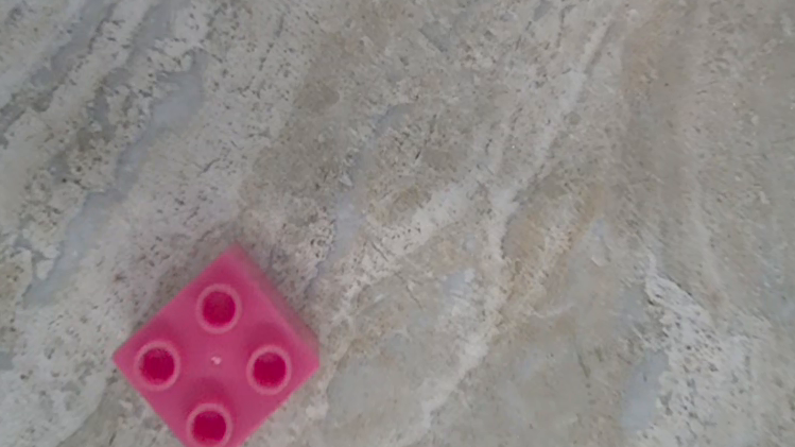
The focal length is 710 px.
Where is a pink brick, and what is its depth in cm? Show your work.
Location: (218, 360)
Edge pixels: (171, 301), (271, 413)
Apparent span = sqrt((271 - 171)**2 + (413 - 301)**2) = 150 px
Real span ~ 3.1 cm
Depth = focal length * real span / apparent span = 710 * 3.1 / 150 = 14.7 cm
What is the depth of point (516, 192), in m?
0.180
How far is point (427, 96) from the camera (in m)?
0.179
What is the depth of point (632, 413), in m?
0.182
